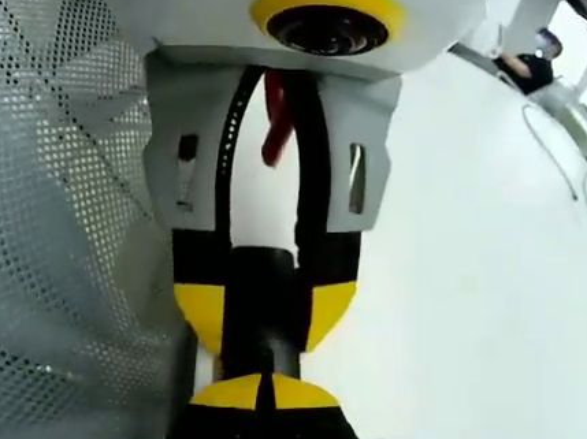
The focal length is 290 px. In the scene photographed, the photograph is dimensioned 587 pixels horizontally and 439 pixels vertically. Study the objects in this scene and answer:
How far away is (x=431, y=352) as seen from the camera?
156mm

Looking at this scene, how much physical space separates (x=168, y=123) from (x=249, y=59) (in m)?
0.035

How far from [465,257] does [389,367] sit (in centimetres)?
11.7

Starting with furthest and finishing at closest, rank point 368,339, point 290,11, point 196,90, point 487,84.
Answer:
1. point 487,84
2. point 368,339
3. point 196,90
4. point 290,11

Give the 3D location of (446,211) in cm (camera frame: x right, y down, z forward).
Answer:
(13.5, -0.9, 22.9)

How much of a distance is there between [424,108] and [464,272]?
23.5cm

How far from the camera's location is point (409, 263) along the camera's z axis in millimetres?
190

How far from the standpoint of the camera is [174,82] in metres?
0.081

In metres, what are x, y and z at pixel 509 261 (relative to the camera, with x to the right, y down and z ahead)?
(0.207, 0.036, 0.216)

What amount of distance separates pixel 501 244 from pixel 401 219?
0.401ft

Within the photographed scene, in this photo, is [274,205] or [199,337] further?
[274,205]

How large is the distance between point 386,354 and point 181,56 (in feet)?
0.570

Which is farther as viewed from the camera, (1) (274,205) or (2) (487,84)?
(2) (487,84)

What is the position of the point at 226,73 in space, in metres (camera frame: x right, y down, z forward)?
(-0.020, -0.048, 0.084)

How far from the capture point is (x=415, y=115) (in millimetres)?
314

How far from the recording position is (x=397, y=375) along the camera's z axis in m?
0.144

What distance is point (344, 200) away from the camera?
10.9cm

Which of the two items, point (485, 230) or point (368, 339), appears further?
point (485, 230)

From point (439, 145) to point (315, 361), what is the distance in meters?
0.265

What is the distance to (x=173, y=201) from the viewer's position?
0.322 ft

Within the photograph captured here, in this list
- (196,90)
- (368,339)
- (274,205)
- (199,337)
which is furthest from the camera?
(274,205)

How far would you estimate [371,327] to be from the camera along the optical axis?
0.520 feet

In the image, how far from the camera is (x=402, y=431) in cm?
12.5
